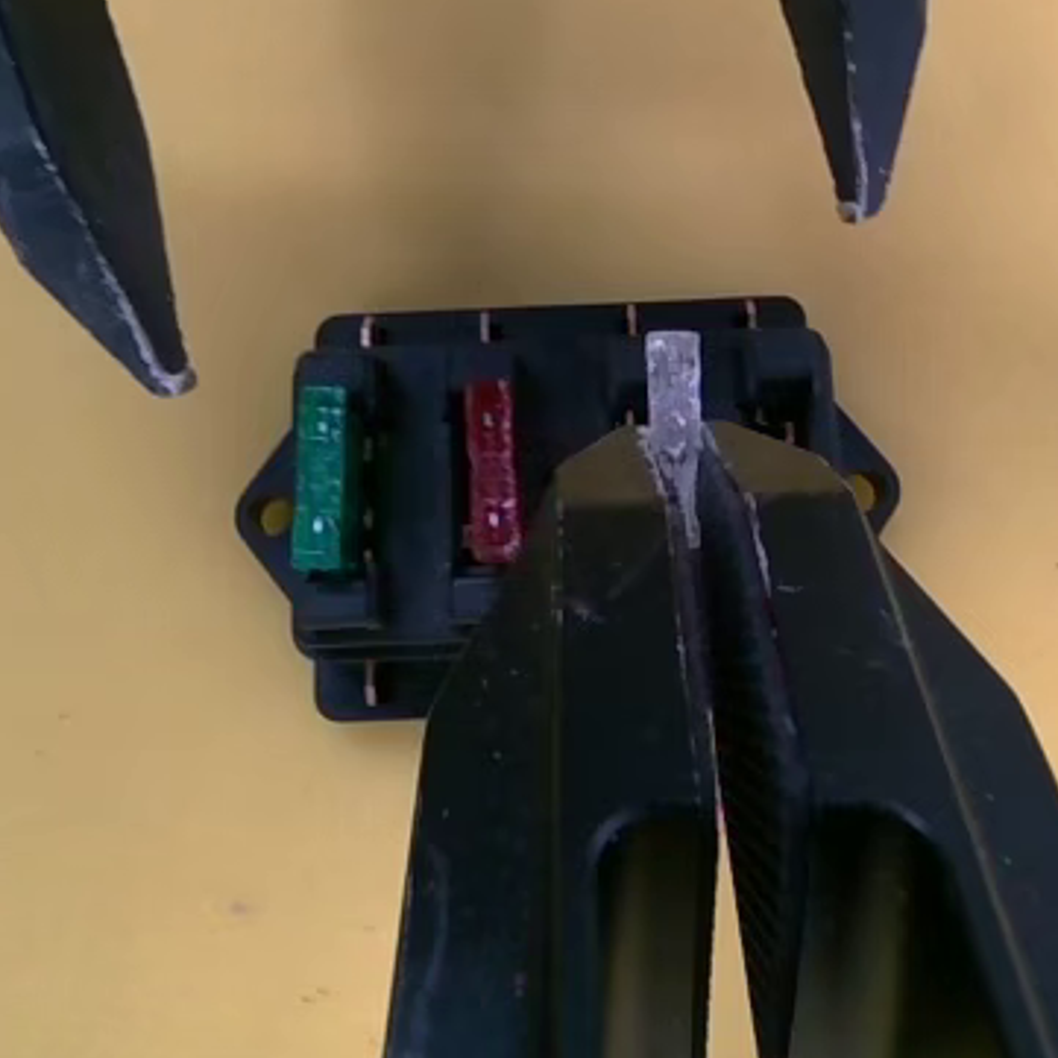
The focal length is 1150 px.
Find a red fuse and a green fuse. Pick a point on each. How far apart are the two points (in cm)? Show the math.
Red fuse: pixel (499, 470), depth ≈ 13.6 cm
Green fuse: pixel (323, 549), depth ≈ 12.9 cm
Gap across the image ≈ 2.1 cm
Depth gap = 13.6 - 12.9 = 0.7 cm
Distance = √(gap across the image² + depth gap²) = √(2.1² + 0.7²) = 2.2 cm
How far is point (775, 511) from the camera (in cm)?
7.7
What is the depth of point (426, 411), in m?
0.14
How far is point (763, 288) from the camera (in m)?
0.16
